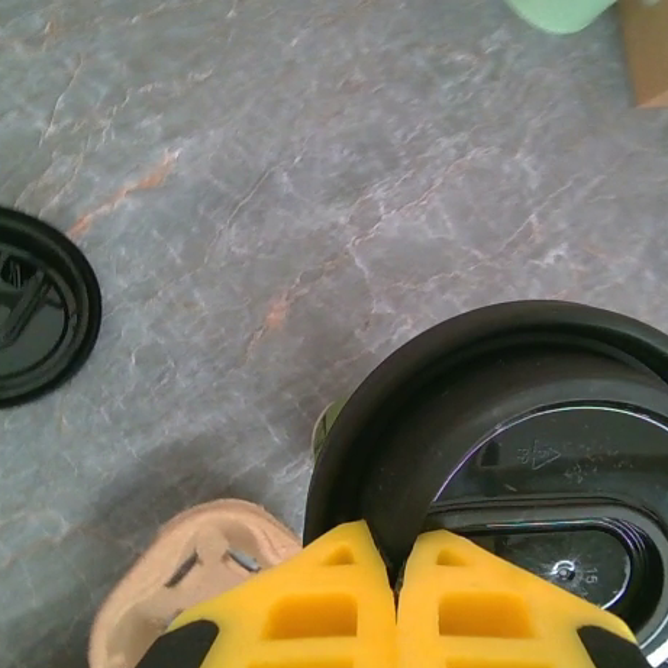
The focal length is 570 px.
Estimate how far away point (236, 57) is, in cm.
33.1
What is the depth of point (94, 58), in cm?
30.3
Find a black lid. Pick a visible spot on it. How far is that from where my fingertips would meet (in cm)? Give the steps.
Where the fingertips would meet: pixel (395, 560), depth ~ 9.4 cm
Black lid: pixel (16, 305), depth ~ 25.9 cm
Ahead = object depth - fingertip depth = 25.9 - 9.4 = 16.5 cm
Right of the fingertips ~ -17.2 cm
Down from the fingertips ~ -5.5 cm
Total distance = sqrt(ahead**2 + right**2 + down**2) = sqrt(16.5**2 + (-17.2)**2 + (-5.5)**2) = 24.5 cm
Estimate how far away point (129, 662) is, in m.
0.271
